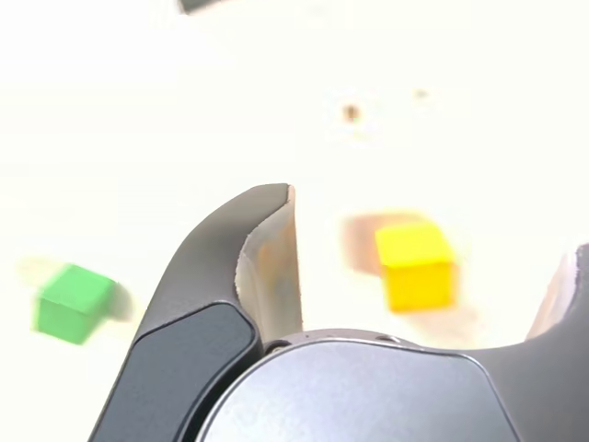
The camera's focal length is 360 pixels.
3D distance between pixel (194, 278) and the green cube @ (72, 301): 235 mm
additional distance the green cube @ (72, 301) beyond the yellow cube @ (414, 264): 43 mm
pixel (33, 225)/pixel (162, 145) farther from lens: pixel (33, 225)
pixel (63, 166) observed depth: 248 mm
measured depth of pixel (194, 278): 79 mm
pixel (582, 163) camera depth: 216 mm
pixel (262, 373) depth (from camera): 57 mm
